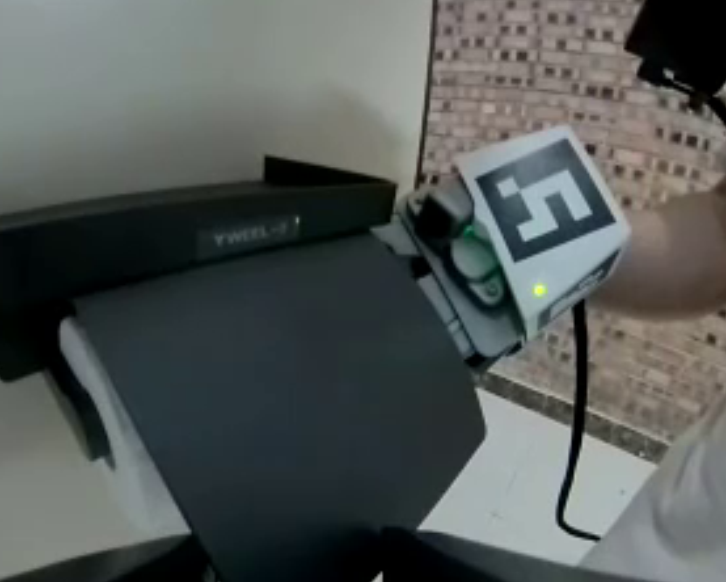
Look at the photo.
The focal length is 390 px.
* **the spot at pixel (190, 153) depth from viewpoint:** 20.6 centimeters.
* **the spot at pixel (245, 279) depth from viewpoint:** 11.7 centimeters.
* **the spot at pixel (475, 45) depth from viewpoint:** 174.8 centimeters.
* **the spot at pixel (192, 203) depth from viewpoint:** 10.7 centimeters.
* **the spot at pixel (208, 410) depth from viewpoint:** 8.9 centimeters.
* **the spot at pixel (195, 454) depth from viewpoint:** 8.2 centimeters.
